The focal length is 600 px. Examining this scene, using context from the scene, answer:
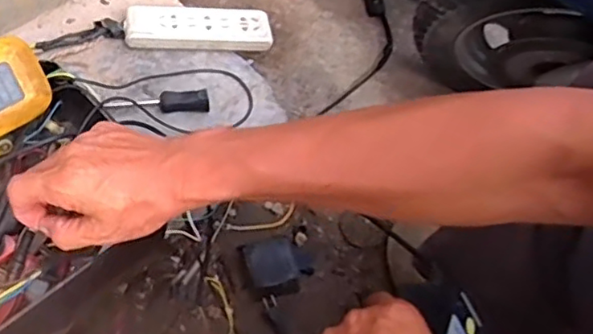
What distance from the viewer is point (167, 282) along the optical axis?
0.81 m

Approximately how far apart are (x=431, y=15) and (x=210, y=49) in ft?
1.26

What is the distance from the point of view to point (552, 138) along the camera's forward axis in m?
0.38

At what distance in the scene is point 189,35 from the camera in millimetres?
706

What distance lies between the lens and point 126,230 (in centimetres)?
43.1

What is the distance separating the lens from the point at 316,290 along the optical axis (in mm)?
898

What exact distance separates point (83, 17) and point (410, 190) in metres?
0.49

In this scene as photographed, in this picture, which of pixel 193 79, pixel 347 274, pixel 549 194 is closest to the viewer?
pixel 549 194

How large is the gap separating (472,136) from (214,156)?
6.40 inches

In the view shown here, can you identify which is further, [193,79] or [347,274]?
[347,274]

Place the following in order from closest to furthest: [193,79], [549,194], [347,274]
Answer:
[549,194]
[193,79]
[347,274]

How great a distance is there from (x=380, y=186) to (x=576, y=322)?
37.4 centimetres

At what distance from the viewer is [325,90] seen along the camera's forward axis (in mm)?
1075

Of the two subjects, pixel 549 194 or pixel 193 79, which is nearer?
pixel 549 194

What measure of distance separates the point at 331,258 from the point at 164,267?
0.24m

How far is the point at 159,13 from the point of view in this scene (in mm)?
702

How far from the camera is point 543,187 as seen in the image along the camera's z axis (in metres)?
0.40

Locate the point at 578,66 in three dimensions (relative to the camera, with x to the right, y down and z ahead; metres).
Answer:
(0.378, -0.145, 0.928)

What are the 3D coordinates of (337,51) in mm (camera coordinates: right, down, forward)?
(69, -214, 1123)

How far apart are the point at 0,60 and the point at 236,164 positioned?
0.26 metres

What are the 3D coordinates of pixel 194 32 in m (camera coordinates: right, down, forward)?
(-0.124, -0.164, 0.710)

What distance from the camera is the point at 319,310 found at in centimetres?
88.9
